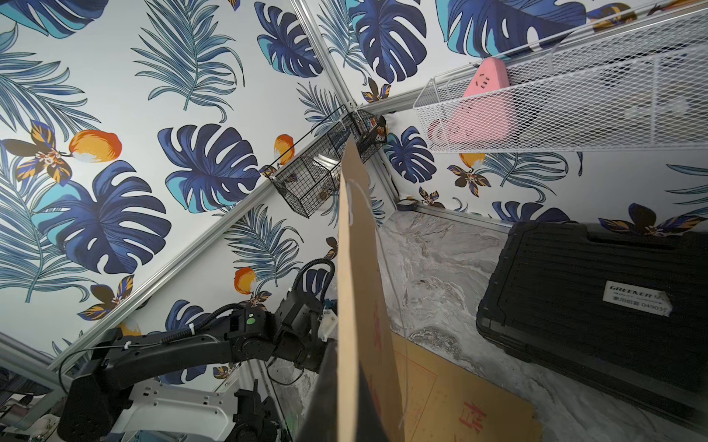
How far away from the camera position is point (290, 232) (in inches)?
33.57

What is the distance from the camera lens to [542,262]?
1.627 feet

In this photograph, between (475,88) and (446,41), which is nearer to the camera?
(475,88)

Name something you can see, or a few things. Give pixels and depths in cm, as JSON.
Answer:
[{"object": "black case", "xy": [594, 299], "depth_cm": 41.0}]

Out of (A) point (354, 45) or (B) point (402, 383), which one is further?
(A) point (354, 45)

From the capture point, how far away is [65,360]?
576 mm

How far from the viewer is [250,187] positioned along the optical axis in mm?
751

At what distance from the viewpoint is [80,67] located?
529 millimetres

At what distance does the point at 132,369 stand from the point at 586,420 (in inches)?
27.08

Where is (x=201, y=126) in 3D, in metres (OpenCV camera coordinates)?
(-0.378, -0.223, 0.663)

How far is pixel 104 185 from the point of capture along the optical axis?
57.9 cm

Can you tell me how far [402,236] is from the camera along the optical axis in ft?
2.92

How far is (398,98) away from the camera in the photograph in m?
0.66

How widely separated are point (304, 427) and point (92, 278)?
80.3 centimetres

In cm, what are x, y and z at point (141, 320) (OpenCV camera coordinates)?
(-53.7, 25.9, 66.0)

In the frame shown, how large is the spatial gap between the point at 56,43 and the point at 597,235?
3.754 ft

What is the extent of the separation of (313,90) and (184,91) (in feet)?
1.20

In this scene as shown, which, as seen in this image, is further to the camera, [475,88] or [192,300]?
[192,300]
